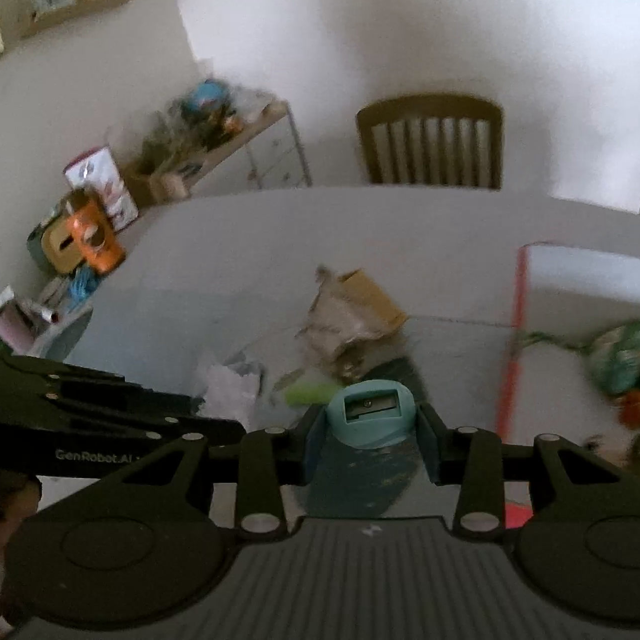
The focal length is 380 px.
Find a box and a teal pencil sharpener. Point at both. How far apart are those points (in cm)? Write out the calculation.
Box: at (608, 291), depth ≈ 27.3 cm
Teal pencil sharpener: at (369, 413), depth ≈ 13.7 cm
Offset across the image ≈ 21.3 cm
Depth offset = 27.3 − 13.7 = 13.6 cm
Straight-line distance = √(offset across the image² + depth offset²) = √(21.3² + 13.6²) = 25.3 cm
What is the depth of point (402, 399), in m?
0.137
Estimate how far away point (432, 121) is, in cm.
100.7
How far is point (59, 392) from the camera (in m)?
0.123
